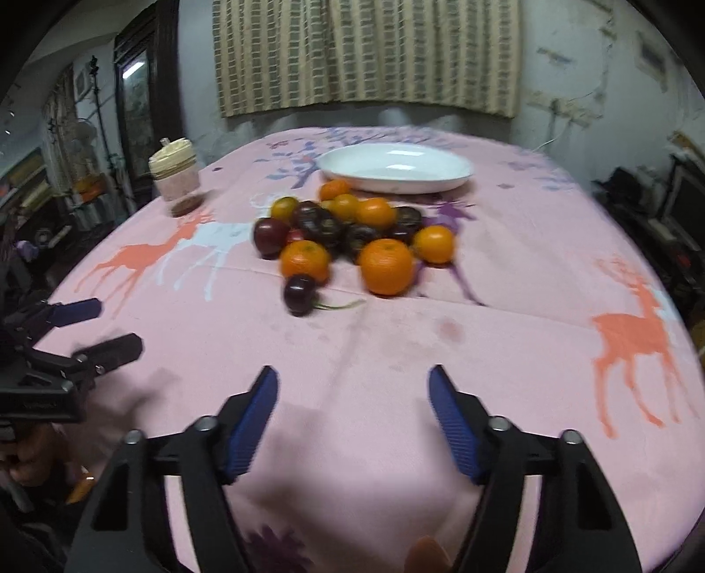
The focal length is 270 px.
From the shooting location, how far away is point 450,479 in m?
0.110

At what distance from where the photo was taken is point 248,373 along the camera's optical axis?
0.166 meters

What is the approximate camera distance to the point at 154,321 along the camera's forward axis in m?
0.204

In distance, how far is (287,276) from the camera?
213mm

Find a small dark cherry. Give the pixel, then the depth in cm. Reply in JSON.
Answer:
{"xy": [300, 293], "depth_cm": 19.0}

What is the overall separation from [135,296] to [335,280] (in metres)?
0.231

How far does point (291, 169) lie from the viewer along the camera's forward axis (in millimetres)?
471

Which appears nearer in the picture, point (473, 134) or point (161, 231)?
point (161, 231)

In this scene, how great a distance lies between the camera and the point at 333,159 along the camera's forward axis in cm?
44.2

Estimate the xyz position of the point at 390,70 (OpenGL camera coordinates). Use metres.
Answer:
(0.157, 0.990, -0.853)

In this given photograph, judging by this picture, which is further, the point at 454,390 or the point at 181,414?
the point at 181,414

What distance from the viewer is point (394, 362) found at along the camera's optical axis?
0.168 metres

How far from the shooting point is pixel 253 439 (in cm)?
8.0

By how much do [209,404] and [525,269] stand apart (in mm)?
292

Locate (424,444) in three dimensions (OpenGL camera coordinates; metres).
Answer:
(0.037, -0.077, -0.127)

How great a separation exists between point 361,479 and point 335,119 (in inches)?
53.75

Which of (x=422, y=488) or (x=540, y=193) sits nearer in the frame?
(x=422, y=488)

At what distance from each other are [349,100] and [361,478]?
1186mm
